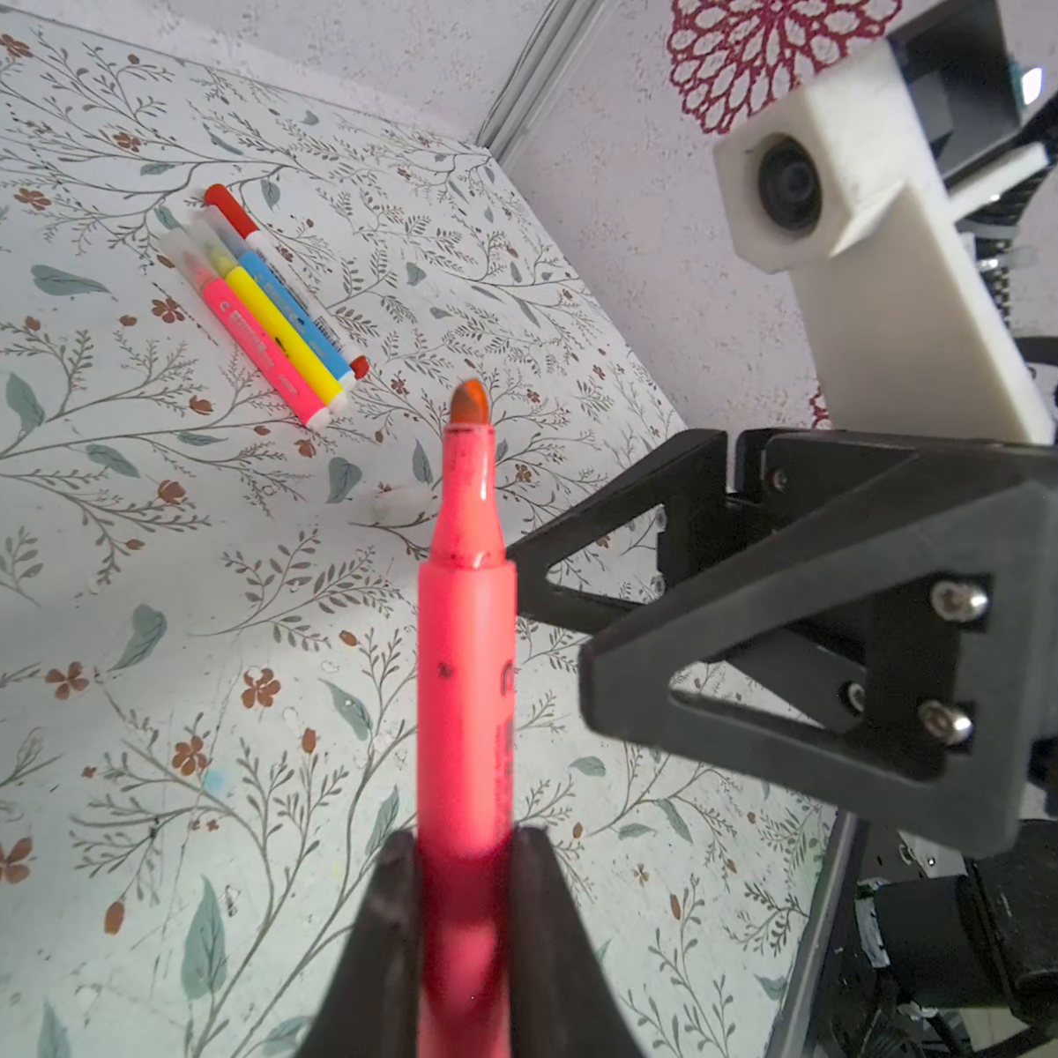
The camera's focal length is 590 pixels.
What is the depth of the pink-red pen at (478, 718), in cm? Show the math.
True size ~ 1.5 cm
Edges: (417, 718), (514, 719)
Size in the image = sqrt((514 - 417)**2 + (719 - 718)**2) = 97 px
Depth = focal length * true size / size in the image = 590 * 1.5 / 97 = 9.1 cm
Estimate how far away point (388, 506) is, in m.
0.342
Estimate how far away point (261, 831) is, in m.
0.225
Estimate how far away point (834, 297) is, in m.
0.142
